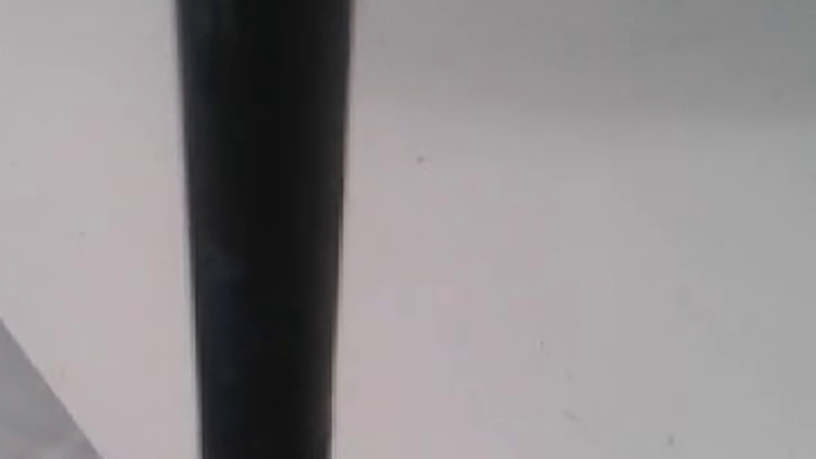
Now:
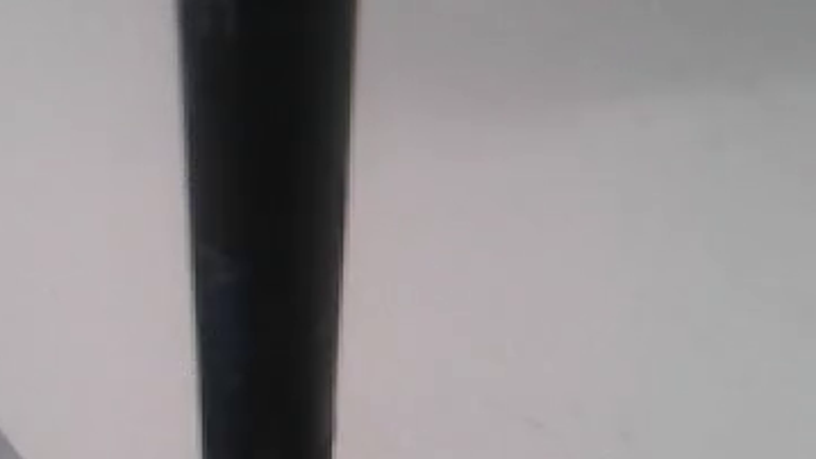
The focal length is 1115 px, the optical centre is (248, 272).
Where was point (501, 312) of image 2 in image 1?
[534, 302]
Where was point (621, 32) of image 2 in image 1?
[692, 36]
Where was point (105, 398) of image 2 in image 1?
[122, 331]
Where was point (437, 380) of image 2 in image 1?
[462, 359]
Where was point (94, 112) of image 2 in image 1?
[115, 55]
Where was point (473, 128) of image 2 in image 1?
[519, 117]
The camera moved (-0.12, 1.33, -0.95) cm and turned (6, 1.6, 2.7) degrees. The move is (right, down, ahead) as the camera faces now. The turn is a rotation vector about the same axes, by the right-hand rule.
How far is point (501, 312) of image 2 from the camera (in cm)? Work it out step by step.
In image 1: (534, 302)
Lens distortion: small
Without the rotation = (534, 302) rotated by (-6, -1.6, -2.7) degrees = (507, 406)
Disparity in y = 406 − 312 = 94 px
Pixels from centre = 406 − 272 = 134 px
Depth = (focal length × move down − pixels from centre × move ahead) ÷ disparity = (1115 × 1.33 − 134 × (-0.95)) ÷ 94 = (1482.95 − (-127.3)) ÷ 94 = 1610.25 ÷ 94 = 17.1 cm
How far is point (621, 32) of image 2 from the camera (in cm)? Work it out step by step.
In image 1: (692, 36)
Lens distortion: small
Without the rotation = (692, 36) rotated by (-6, -1.6, -2.7) degrees = (641, 138)
Disparity in y = 138 − 32 = 106 px
Pixels from centre = 138 − 272 = -134 px
Depth = (focal length × move down − pixels from centre × move ahead) ÷ disparity = (1115 × 1.33 − (-134) × (-0.95)) ÷ 106 = (1482.95 − 127.3) ÷ 106 = 1355.65 ÷ 106 = 12.8 cm
